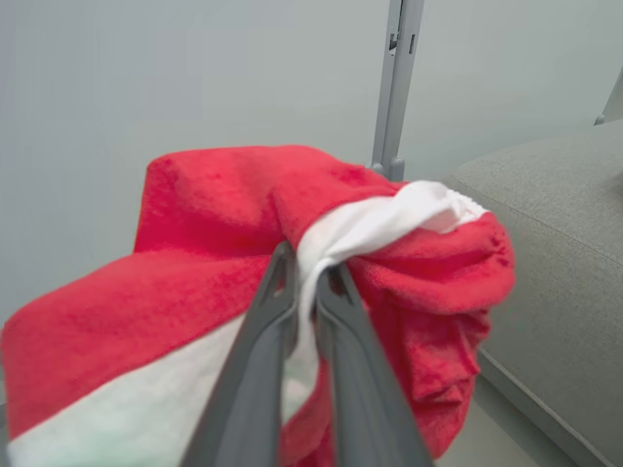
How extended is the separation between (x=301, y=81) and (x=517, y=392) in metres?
0.594

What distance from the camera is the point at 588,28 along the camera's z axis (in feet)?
3.119

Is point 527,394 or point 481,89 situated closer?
point 527,394

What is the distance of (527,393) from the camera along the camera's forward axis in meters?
0.492

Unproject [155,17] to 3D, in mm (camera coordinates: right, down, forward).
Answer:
(-208, -291, 459)

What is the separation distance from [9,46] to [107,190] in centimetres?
21.8

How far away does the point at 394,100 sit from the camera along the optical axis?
0.754 m

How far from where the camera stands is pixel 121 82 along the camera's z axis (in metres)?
0.476

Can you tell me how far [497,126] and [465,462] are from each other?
822 millimetres

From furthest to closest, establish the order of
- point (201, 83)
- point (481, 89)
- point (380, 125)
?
point (481, 89)
point (380, 125)
point (201, 83)

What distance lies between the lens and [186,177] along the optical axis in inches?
4.79

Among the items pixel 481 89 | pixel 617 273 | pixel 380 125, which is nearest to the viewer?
pixel 617 273

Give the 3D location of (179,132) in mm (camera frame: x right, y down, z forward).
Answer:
(-208, -160, 554)

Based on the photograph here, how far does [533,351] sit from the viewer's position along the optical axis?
1.525ft

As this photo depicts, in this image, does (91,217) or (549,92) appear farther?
(549,92)

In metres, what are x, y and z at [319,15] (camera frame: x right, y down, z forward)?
(0.013, -0.358, 0.578)

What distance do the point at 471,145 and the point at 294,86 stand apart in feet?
1.883

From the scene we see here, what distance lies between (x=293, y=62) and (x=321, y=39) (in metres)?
0.062

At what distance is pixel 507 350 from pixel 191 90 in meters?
0.593

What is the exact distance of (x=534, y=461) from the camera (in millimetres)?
521

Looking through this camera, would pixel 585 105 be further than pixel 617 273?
Yes

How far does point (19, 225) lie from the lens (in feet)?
1.627

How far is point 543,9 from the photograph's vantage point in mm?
830
